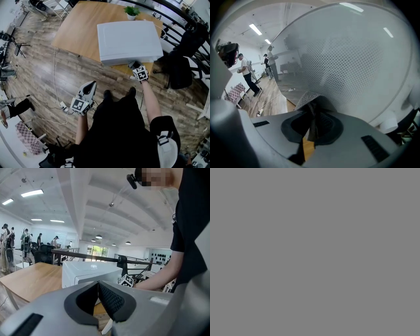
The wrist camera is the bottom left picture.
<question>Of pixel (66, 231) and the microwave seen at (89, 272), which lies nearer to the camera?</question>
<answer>microwave seen at (89, 272)</answer>
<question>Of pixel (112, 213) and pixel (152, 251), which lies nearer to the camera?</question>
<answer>pixel (112, 213)</answer>
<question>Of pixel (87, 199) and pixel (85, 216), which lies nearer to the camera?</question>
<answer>pixel (87, 199)</answer>
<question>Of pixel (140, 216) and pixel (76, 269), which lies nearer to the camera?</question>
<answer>pixel (76, 269)</answer>
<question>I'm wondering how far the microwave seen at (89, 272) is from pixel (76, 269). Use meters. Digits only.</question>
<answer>0.08</answer>
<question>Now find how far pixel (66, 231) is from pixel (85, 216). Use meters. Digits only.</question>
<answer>2.27</answer>
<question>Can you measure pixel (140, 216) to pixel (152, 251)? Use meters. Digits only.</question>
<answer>3.94</answer>
